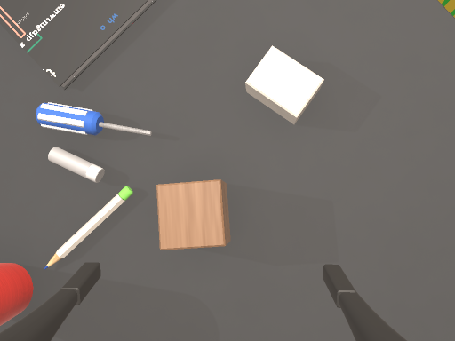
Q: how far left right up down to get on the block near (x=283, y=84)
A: 2.0 inches to the right and 3.4 inches up, then it's aligned.
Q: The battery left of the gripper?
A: Yes
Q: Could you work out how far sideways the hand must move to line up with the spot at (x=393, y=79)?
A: 5.9 inches to the right or so.
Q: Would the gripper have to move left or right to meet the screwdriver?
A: Left, that's it.
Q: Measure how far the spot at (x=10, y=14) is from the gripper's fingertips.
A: I'd put it at 13.4 inches.
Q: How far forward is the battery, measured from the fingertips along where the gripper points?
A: The battery: 6.9 inches.
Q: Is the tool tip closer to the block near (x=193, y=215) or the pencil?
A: The block is nearer.
